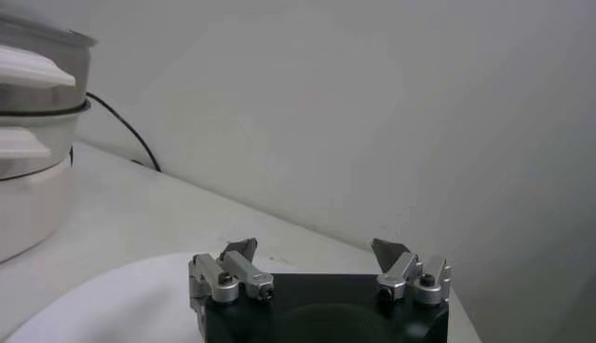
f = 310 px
Does the spot at pixel (x=206, y=161) fall at a range of less than 200 cm from the camera?
A. Yes
B. No
A

If you stretched a string from the spot at pixel (x=206, y=161) straight to the steamer near (x=36, y=85), how long would it be?
A. 62.0 cm
B. 99.7 cm
C. 160.3 cm
D. 38.6 cm
D

Distance of the spot at pixel (x=433, y=158) relative to the plate near (x=112, y=299)?
A. 233.4 cm
B. 106.4 cm
C. 511.9 cm
D. 48.5 cm
D

Distance of the spot at pixel (x=266, y=143) relative to the spot at pixel (x=560, y=53)?
A. 48.5 cm
B. 101.6 cm
A

What's nearer the camera in this picture, the steamer near (x=36, y=85) or the plate near (x=112, y=299)?
A. the plate
B. the steamer
B

